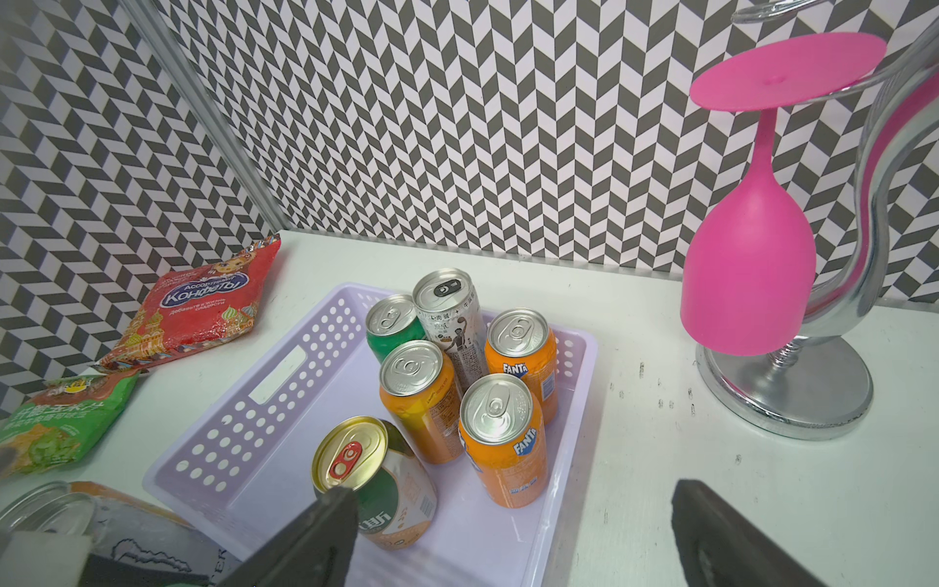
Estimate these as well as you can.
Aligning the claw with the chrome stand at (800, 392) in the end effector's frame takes 29.0cm right and 12.1cm down.
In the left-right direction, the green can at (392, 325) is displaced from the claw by 10.1cm left.
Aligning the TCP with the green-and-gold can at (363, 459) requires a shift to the left.
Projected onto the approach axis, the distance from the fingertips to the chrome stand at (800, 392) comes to 18.8cm.
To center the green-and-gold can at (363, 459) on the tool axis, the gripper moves 9.4cm left and 10.5cm down.
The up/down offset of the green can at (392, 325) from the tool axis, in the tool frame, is 6.8cm down.
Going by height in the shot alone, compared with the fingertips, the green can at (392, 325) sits higher.
